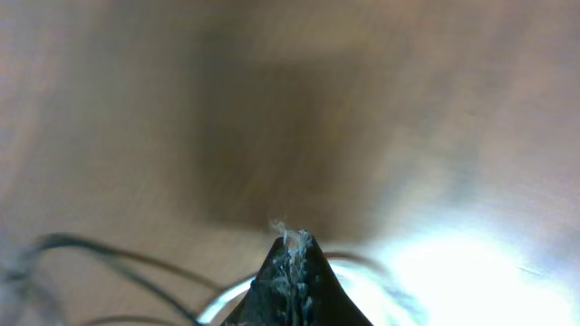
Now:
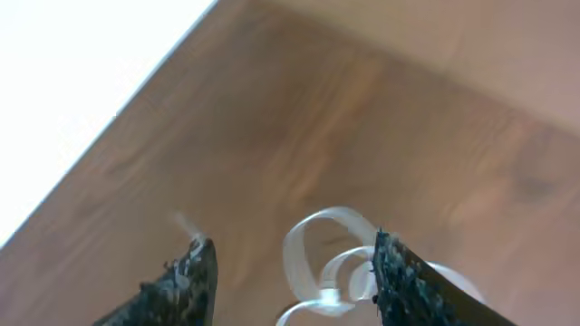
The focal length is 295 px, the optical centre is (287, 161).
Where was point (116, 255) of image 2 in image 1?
out of view
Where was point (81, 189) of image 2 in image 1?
out of view
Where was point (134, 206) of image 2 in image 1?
out of view
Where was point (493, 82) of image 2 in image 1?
out of view
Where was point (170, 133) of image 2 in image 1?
out of view
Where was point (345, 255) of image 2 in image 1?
out of view
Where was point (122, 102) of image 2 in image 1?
out of view
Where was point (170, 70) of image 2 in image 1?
out of view
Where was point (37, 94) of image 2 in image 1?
out of view
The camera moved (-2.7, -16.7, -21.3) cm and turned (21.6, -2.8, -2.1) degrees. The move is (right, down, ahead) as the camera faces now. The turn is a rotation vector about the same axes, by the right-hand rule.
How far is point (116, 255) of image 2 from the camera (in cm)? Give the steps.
Match in image 1: out of view, so can't triangulate
Depth by eye ≈ 41.8 cm
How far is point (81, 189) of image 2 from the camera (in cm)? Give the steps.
Match in image 1: out of view, so can't triangulate
Depth by eye ≈ 46.6 cm
